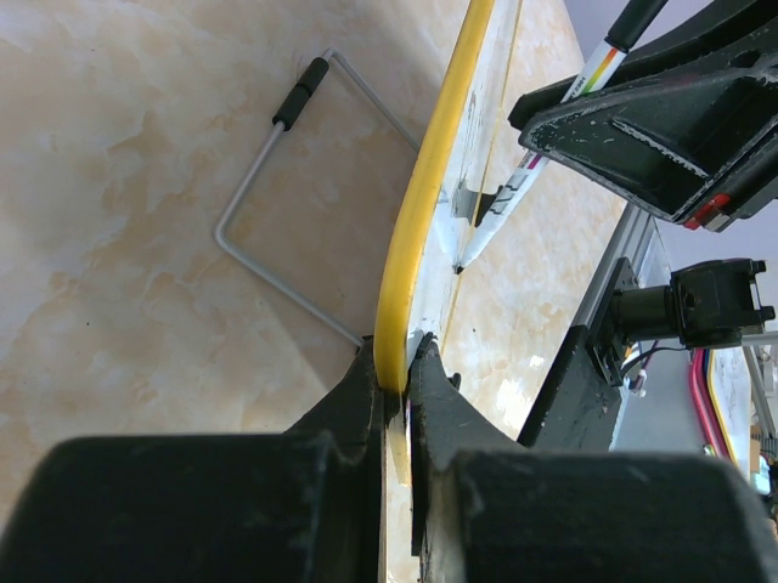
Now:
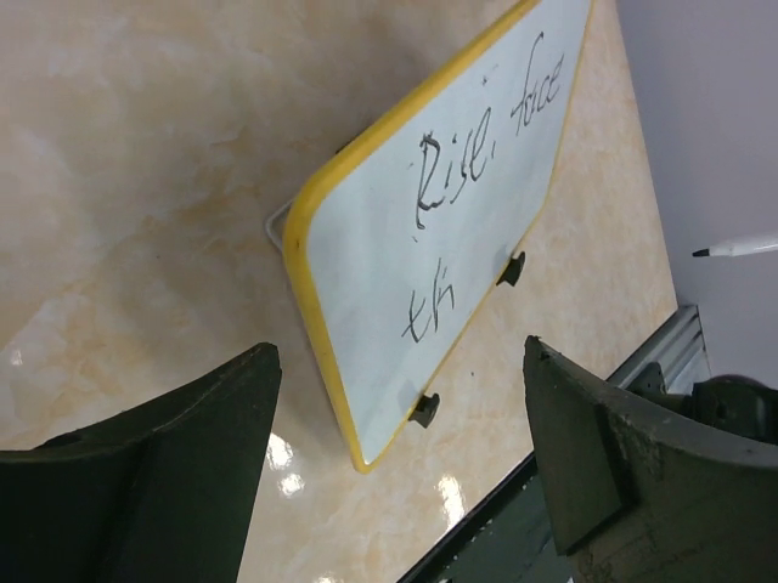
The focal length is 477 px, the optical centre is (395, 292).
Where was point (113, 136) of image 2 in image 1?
out of view
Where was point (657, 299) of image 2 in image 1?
[612, 194]
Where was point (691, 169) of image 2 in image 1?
hidden
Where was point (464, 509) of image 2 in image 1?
hidden
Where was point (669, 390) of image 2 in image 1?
[639, 280]
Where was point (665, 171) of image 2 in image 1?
hidden
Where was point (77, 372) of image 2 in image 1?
hidden
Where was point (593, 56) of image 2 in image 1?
out of view
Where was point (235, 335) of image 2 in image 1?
[218, 386]
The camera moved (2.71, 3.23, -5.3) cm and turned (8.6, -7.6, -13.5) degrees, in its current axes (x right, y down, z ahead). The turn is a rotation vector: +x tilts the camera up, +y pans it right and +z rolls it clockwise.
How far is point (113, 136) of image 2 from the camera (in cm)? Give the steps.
Same point in image 1: out of view, so can't triangulate
Estimated depth ≈ 23.1 cm
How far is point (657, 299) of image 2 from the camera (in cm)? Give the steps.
Same point in image 1: (612, 194)
Lens distortion: small
Corrected for the turn = (612, 194) rotated by (-8.6, 7.6, 13.5) degrees = (700, 326)
Disparity in x = 700 - 657 = 43 px
Pixels from centre = 700 - 395 = 305 px
Depth = (focal length × move right - pixels from centre × move ahead) / disparity = (477 × 2.71 - 305 × (-5.3)) / 43 = (1292.67 - (-1616.5)) / 43 = 2909.17 / 43 = 67.7 cm
